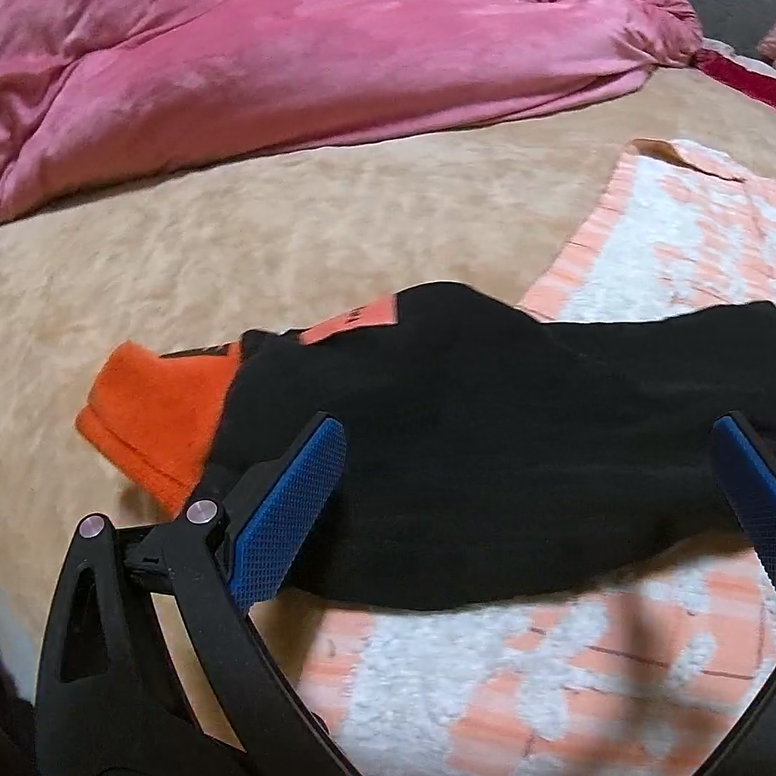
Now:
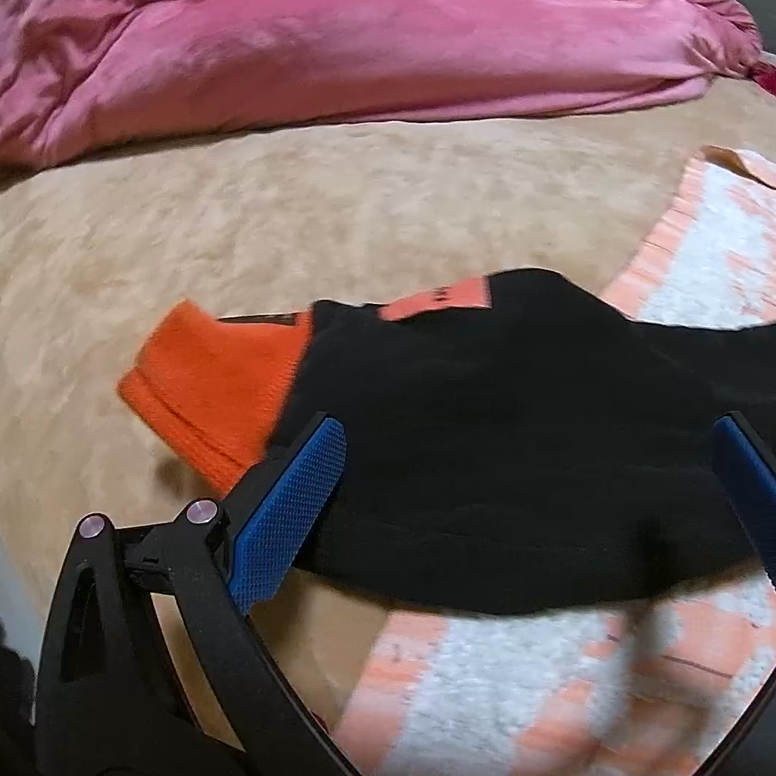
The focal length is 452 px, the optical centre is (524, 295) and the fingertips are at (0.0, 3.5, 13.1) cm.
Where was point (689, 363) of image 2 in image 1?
[608, 359]
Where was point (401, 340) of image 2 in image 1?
[320, 361]
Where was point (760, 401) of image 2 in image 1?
[691, 391]
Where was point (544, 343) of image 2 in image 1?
[450, 353]
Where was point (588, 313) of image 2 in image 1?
[496, 319]
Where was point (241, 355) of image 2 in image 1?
[179, 387]
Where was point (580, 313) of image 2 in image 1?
[487, 320]
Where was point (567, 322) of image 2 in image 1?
[474, 331]
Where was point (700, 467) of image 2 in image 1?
[640, 465]
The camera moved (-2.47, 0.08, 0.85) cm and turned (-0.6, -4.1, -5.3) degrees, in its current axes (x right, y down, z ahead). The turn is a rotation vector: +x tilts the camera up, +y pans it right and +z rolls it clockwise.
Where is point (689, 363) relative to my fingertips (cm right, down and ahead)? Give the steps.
Match in image 1: (608, 359)
Lens distortion: too large to triangulate
Depth ≈ 19.9 cm
Right of the camera ≈ 7.6 cm
Down from the camera ≈ 3.2 cm
Offset = (right, down, depth) - fingertips = (7.6, 3.2, 19.9) - (0.0, 3.5, 13.1) = (7.6, -0.3, 6.8) cm
Between the fingers? no
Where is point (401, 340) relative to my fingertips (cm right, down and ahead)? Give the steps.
Match in image 1: (320, 361)
Lens distortion: too large to triangulate
Depth ≈ 14.8 cm
Right of the camera = (x - centre x) · depth / focal length = (401 - 524) · 14.8 / 452 = -4.0 cm
Down from the camera = (y - centre y) · depth / focal length = (340 - 295) · 14.8 / 452 = 1.5 cm
Offset = (right, down, depth) - fingertips = (-4.0, 1.5, 14.8) - (0.0, 3.5, 13.1) = (-4.0, -2.0, 1.7) cm
Between the fingers? no
